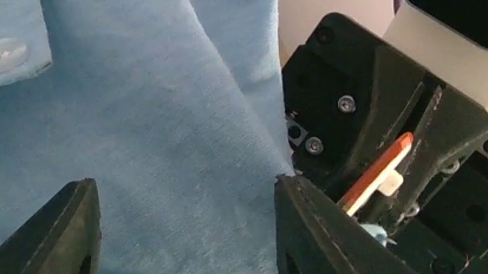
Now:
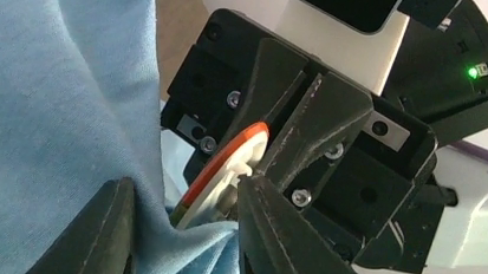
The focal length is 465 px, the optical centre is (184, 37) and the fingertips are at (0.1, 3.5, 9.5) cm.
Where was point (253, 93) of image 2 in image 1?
[377, 102]
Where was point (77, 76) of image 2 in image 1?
[221, 74]
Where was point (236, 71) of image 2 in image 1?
[347, 76]
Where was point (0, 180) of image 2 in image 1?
[136, 171]
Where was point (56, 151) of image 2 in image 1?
[195, 147]
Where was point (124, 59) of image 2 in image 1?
[248, 53]
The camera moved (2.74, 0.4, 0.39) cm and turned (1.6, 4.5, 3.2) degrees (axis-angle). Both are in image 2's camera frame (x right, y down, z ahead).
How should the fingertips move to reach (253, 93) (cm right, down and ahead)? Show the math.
Same point in image 1: (377, 102)
Lens distortion: small
Without the rotation = (377, 102) rotated by (-1.6, -4.5, -3.2) degrees = (340, 104)
Parallax in x = 340 − 253 = 87 px
Pixels from centre = 340 − 184 = 156 px
Depth = (focal length × move right − pixels from centre × move ahead) ÷ parallax = (465 × 2.74 − 156 × 0.39) ÷ 87 = (1274.1 − 60.84) ÷ 87 = 1213.26 ÷ 87 = 13.9 cm
Right of the camera = (x − centre x) × depth ÷ focal length = (253 − 184) × 13.9 ÷ 465 = 2.1 cm
Down from the camera = (y − centre y) × depth ÷ focal length = (93 − 37) × 13.9 ÷ 465 = 1.7 cm
From the fingertips = (right, down, depth) − fingertips = (2.1, 1.7, 13.9) − (0.1, 3.5, 9.5) = (2.0, -1.8, 4.4) cm
If I closed now, would that point be between the fingertips? no
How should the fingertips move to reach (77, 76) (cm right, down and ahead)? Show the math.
Same point in image 1: (221, 74)
Lens distortion: small
Without the rotation = (221, 74) rotated by (-1.6, -4.5, -3.2) degrees = (187, 86)
Parallax in x = 187 − 77 = 110 px
Pixels from centre = 187 − 184 = 3 px
Depth = (focal length × move right − pixels from centre × move ahead) ÷ parallax = (465 × 2.74 − 3 × 0.39) ÷ 110 = (1274.1 − 1.17) ÷ 110 = 1272.93 ÷ 110 = 11.6 cm
Right of the camera = (x − centre x) × depth ÷ focal length = (77 − 184) × 11.6 ÷ 465 = -2.7 cm
Down from the camera = (y − centre y) × depth ÷ focal length = (76 − 37) × 11.6 ÷ 465 = 1.0 cm
From the fingertips = (right, down, depth) − fingertips = (-2.7, 1.0, 11.6) − (0.1, 3.5, 9.5) = (-2.8, -2.5, 2.1) cm
If I closed now, would that point be between the fingertips? no
